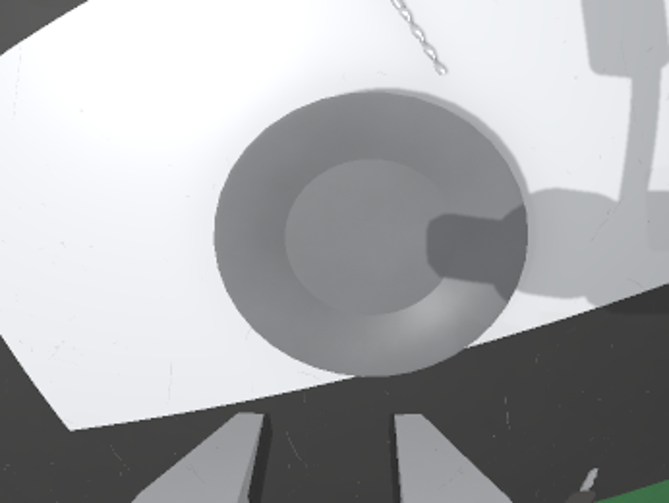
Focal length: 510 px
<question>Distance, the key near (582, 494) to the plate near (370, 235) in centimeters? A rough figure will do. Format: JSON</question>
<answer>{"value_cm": 30}</answer>
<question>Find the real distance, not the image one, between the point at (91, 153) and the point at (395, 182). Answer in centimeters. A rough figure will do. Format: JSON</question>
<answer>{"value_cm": 16}</answer>
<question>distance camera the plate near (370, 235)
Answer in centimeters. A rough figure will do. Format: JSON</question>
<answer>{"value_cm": 26}</answer>
